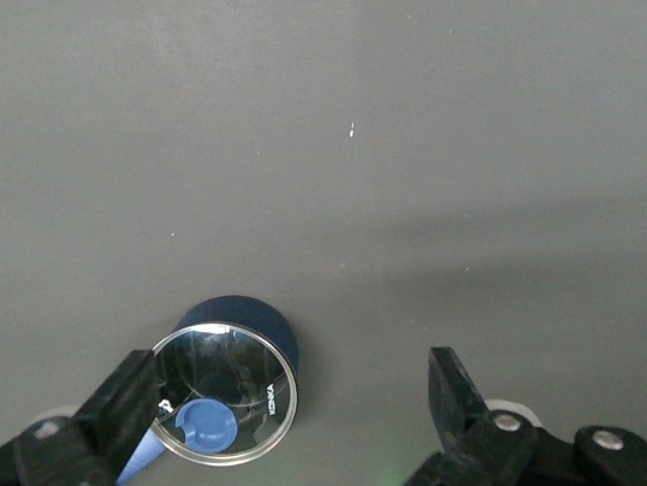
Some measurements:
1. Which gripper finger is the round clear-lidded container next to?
It's right next to the left gripper finger.
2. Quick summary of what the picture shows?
A dark blue mug-like container with a clear round lid and a lighter blue tab sits on a plain grey surface, with two black gripper fingers at the bottom edge.
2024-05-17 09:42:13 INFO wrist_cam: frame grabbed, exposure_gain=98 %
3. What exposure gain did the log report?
The log reported an exposure gain of 98 %.
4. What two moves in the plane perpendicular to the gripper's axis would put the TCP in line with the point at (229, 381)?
Left: 8.9 cm, then down: 15.3 cm.
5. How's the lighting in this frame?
Dim but even, with soft shadows
